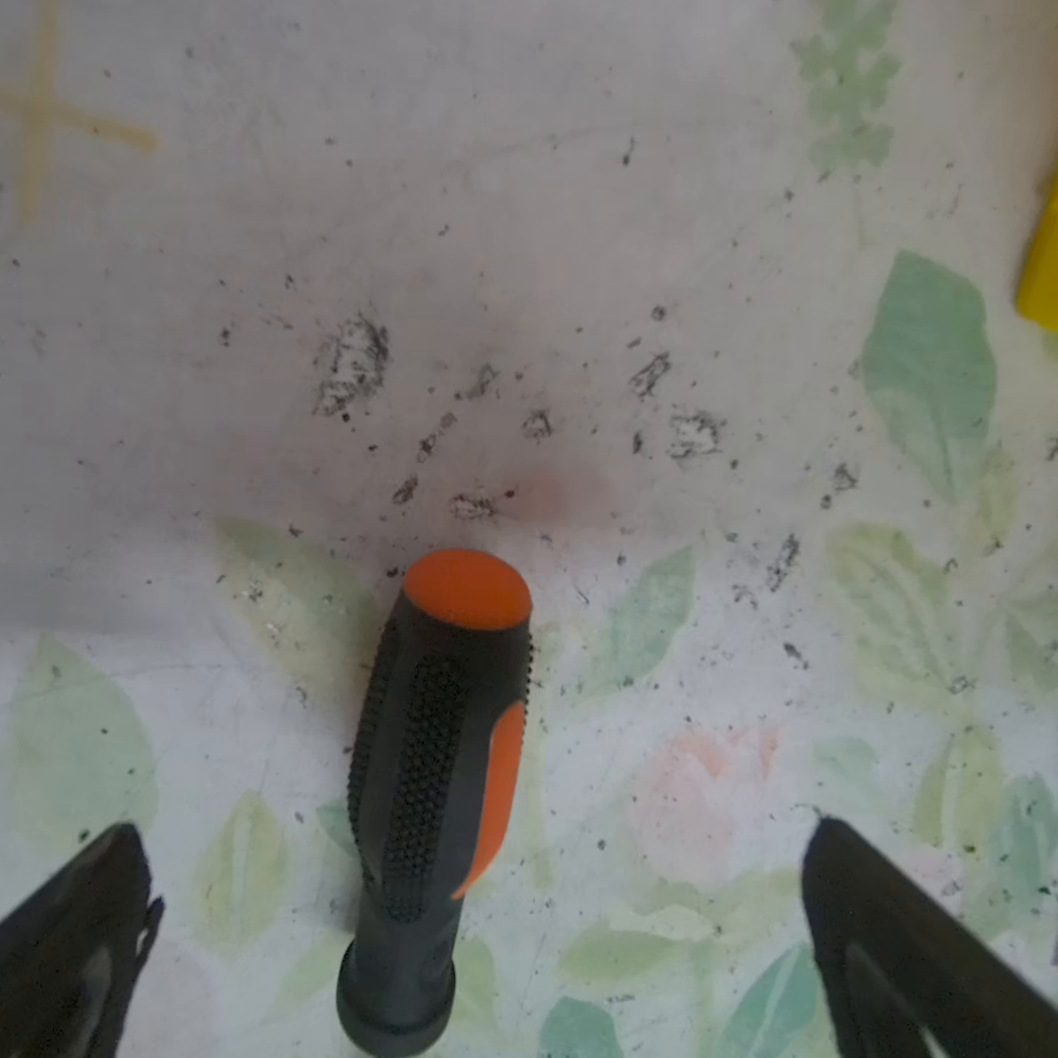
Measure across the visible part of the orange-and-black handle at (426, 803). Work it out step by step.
Actual span ≈ 2.9 cm
Edge pixels: (347, 790), (508, 818)
Apparent span = √((508 − 347)² + (818 − 790)²) = 163 px
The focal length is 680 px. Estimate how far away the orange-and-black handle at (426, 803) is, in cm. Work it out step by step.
Depth = focal length × actual span / apparent span = 680 × 2.9 / 163 = 12.1 cm
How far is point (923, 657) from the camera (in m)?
0.163
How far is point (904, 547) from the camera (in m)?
0.154
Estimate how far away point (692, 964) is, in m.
0.174
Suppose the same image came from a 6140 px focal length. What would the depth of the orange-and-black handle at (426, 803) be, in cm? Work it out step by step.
Depth = focal length × actual span / apparent span = 6140 × 2.9 / 163 = 109.2 cm
